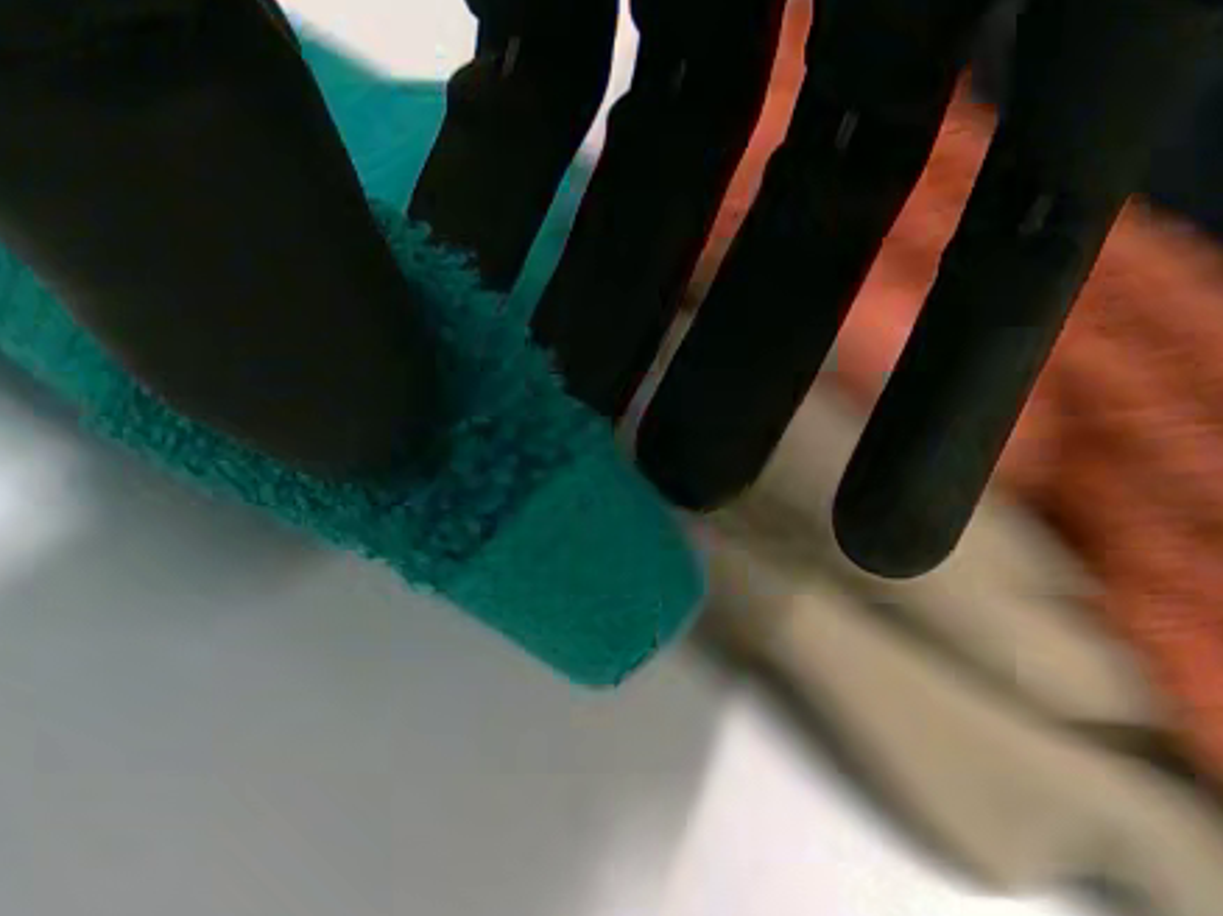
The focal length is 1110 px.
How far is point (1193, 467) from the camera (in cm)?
16.8
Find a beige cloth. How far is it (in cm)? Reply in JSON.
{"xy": [970, 691], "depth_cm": 18.7}
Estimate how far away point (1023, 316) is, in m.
0.116
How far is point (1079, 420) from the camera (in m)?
0.180
